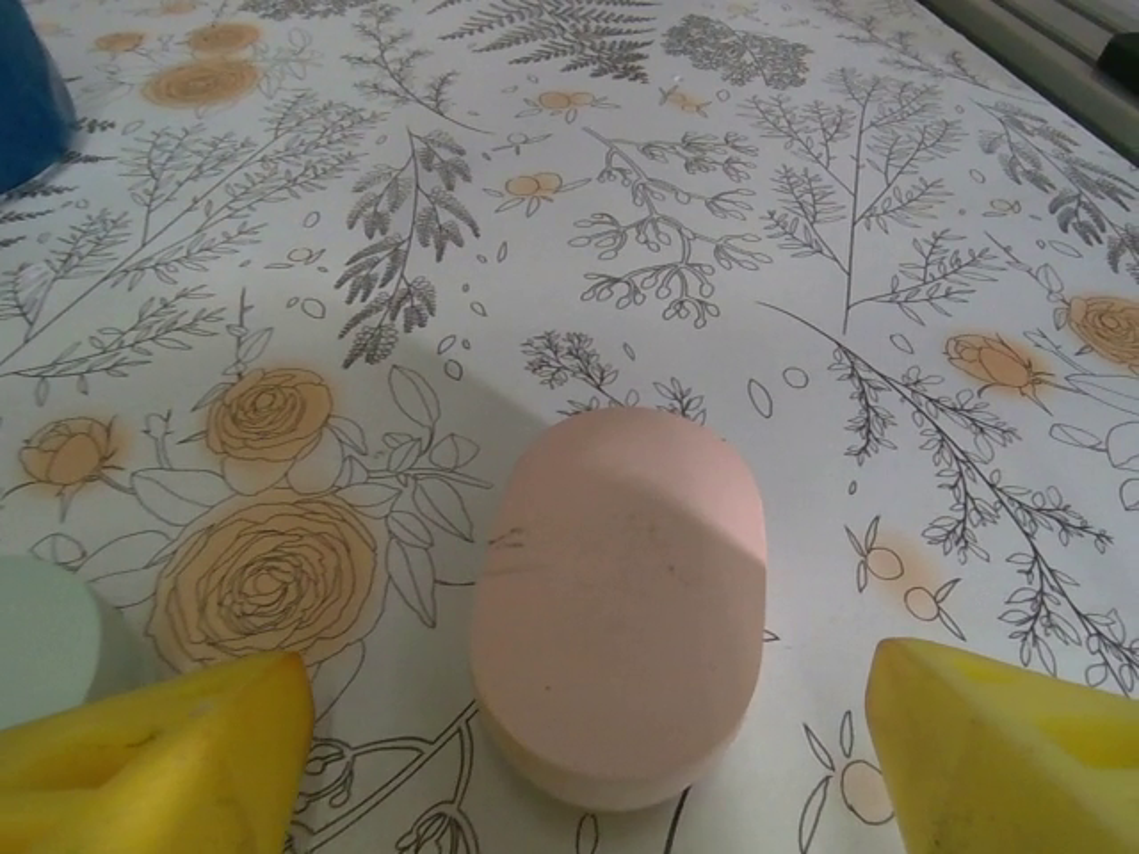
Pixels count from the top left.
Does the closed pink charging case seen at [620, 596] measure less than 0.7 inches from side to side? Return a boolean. False
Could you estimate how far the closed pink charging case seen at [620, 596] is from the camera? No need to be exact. 4 inches.
